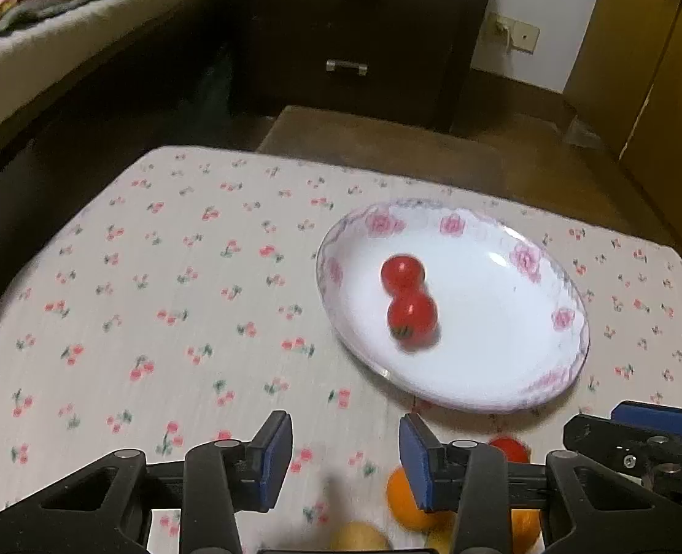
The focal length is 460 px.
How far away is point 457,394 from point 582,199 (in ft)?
3.381

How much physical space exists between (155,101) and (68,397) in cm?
53.8

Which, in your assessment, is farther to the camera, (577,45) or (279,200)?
(577,45)

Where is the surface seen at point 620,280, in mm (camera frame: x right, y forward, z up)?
(264, 377, 2)

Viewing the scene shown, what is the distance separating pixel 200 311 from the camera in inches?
11.18

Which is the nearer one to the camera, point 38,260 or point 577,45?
point 38,260

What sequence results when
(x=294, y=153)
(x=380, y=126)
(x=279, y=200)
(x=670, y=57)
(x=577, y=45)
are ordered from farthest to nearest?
1. (x=577, y=45)
2. (x=670, y=57)
3. (x=380, y=126)
4. (x=294, y=153)
5. (x=279, y=200)

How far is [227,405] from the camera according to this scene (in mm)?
239

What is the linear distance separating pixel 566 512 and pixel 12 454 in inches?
10.07

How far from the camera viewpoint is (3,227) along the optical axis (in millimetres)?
298

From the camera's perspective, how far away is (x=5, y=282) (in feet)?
0.977

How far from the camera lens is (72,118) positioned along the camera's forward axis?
392 millimetres

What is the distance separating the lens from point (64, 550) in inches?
2.04

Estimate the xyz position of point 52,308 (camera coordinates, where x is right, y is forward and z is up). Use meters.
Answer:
(-0.192, 0.262, -0.017)

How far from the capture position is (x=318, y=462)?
224 millimetres

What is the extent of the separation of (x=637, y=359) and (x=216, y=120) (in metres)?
0.942

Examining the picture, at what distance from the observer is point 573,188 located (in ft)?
3.614

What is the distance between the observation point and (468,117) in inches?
50.83

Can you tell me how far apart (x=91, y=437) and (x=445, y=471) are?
19.5 cm

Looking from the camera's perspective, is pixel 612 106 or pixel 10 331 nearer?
pixel 10 331

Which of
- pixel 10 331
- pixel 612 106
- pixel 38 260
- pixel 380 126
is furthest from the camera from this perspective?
pixel 612 106

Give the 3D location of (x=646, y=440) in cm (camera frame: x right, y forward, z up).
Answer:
(10.9, 12.9, -5.5)

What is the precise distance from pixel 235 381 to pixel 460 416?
0.133 meters
